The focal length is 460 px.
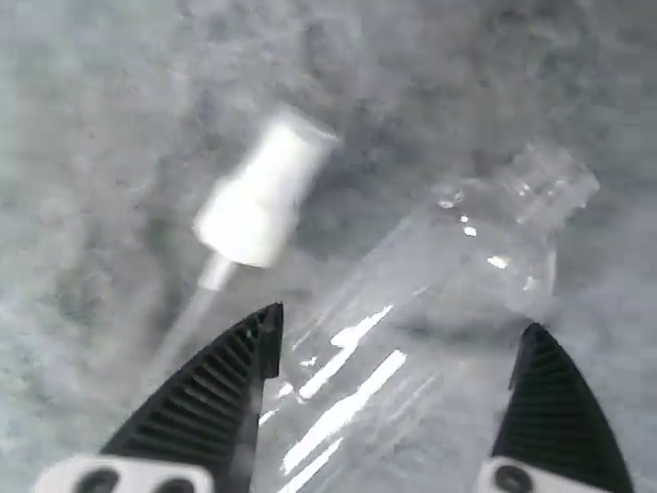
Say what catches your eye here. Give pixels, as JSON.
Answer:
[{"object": "clear bottle", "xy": [452, 257]}]

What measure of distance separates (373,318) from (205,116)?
3.13 inches

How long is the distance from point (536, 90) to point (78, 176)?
0.139m

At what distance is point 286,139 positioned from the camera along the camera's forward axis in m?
0.133

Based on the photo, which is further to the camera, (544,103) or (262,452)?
(262,452)

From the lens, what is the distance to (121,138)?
14.4 centimetres

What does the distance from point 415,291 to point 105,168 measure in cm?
10.5

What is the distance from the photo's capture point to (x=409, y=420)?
15.3 centimetres

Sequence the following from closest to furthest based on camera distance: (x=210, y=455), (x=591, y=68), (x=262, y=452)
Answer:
1. (x=210, y=455)
2. (x=591, y=68)
3. (x=262, y=452)

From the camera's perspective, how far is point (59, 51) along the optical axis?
141 millimetres

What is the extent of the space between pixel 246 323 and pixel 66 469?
2.11 inches

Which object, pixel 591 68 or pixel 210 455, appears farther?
pixel 591 68

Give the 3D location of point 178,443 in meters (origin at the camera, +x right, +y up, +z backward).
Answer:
(-0.028, -0.034, -0.082)

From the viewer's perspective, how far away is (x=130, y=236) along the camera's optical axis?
0.499ft

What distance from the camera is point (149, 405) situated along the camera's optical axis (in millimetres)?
90

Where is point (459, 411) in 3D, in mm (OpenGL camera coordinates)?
(39, -52, -148)

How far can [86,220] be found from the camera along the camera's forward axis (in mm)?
154

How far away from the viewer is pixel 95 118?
0.473ft
